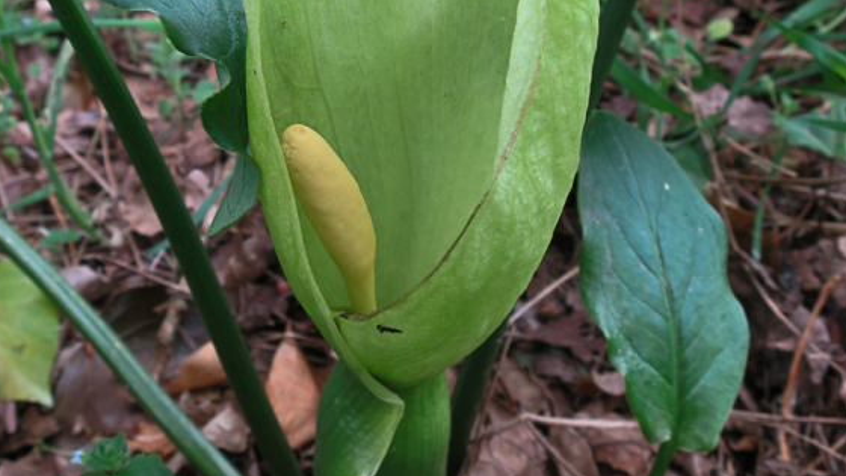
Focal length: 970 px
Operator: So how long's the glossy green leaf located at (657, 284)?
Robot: About 0.091 metres
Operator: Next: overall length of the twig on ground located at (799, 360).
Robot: About 0.060 metres
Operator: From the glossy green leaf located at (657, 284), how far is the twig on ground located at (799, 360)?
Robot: About 0.096 metres
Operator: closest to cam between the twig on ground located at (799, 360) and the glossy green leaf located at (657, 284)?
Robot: The glossy green leaf
